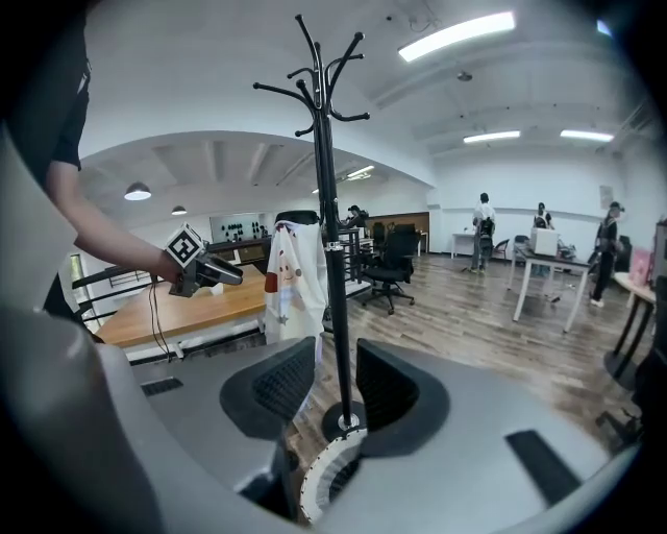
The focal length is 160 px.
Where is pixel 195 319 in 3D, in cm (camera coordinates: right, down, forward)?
(-55.0, 21.6, 47.7)

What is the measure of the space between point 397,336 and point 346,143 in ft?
8.312

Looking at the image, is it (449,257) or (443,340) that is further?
(449,257)

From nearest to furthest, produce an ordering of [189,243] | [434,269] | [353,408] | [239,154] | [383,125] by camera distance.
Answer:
[189,243] → [353,408] → [383,125] → [434,269] → [239,154]

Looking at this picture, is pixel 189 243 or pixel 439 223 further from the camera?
pixel 439 223

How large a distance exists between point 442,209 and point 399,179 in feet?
5.855

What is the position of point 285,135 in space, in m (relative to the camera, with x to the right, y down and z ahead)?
(-0.566, -1.454, 1.425)

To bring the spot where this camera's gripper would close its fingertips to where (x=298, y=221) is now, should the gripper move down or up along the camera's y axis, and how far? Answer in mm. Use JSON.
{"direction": "up", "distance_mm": 345}

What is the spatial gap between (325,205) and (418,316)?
173.3 centimetres

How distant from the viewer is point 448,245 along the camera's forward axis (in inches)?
164.41

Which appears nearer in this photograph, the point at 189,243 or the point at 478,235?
the point at 189,243

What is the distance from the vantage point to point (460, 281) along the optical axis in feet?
7.815

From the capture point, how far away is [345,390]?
54.9 cm

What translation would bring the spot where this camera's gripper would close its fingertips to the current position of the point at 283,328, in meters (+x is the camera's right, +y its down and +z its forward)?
(-0.130, 0.116, 0.285)

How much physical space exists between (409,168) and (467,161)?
81.96 inches

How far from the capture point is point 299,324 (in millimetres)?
400

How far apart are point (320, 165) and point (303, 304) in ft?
1.204

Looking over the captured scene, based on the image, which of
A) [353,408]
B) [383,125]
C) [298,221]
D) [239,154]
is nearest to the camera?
[353,408]

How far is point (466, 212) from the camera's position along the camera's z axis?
3530 millimetres

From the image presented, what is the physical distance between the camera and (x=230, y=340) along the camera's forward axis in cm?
138.2

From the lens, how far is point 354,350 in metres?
1.254

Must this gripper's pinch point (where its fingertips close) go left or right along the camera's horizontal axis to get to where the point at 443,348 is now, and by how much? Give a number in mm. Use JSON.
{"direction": "right", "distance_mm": 929}

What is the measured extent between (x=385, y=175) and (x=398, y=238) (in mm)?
4221

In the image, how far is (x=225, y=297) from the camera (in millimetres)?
681

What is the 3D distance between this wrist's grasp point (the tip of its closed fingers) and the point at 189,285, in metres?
0.379

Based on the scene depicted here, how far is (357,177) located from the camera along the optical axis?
197.86 inches

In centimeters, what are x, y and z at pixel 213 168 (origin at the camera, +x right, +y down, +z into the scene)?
(-410.7, -323.0, 399.1)
